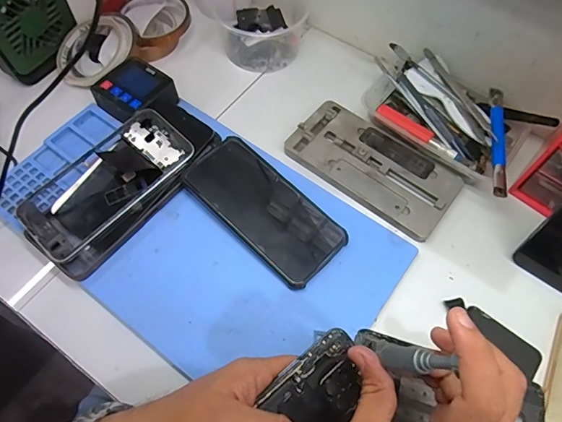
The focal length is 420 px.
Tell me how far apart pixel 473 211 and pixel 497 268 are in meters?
0.064

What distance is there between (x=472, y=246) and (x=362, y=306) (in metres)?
0.134

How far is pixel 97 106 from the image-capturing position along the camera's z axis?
0.476m

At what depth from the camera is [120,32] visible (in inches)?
19.60

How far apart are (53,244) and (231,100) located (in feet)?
0.832

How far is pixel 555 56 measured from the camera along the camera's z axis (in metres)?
0.426

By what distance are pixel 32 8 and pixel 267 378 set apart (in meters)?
0.460

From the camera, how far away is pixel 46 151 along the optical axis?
17.51 inches

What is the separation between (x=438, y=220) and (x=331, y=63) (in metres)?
0.251

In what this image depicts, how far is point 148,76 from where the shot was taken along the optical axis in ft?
1.549

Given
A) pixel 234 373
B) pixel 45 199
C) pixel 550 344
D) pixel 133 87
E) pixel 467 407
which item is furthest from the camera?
pixel 133 87

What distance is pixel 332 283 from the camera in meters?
0.394

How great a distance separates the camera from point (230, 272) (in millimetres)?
393

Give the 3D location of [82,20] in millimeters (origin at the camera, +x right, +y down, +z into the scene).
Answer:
(-247, -237, 524)

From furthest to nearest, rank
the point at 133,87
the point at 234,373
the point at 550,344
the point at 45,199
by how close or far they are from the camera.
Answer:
1. the point at 133,87
2. the point at 45,199
3. the point at 550,344
4. the point at 234,373

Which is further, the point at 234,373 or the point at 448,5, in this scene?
the point at 448,5

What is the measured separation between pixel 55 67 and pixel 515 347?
0.589 m

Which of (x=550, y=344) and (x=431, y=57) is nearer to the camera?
(x=550, y=344)

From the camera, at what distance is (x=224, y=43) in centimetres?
54.3

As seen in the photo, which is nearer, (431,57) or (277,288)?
(277,288)

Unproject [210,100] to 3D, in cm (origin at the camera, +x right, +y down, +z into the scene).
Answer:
(-8.5, -13.3, 50.8)

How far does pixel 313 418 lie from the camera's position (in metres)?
0.303

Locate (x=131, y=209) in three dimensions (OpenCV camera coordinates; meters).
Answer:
(-0.144, -0.002, 0.404)
